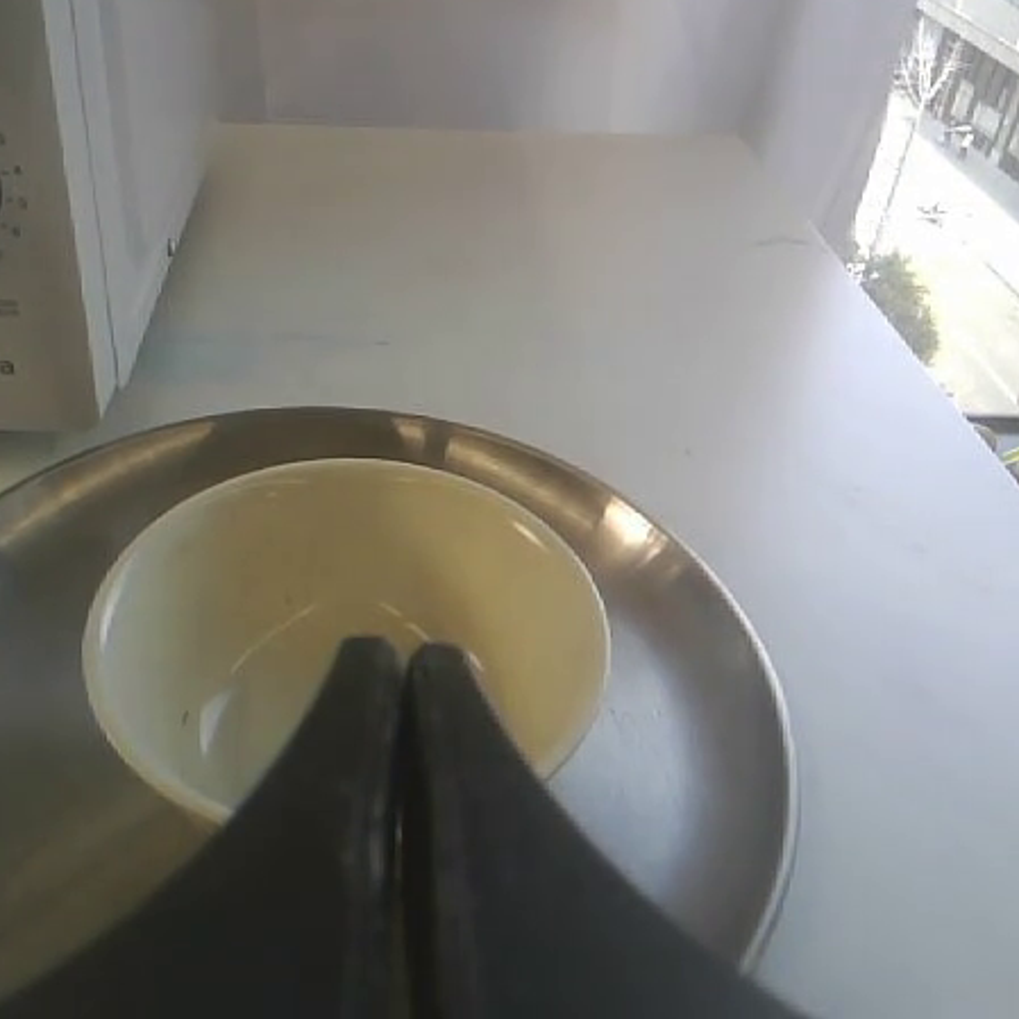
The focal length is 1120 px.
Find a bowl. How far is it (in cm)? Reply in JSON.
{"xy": [275, 613], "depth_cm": 32.6}
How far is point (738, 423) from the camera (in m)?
0.447
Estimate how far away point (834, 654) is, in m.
0.340
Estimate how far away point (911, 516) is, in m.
0.399
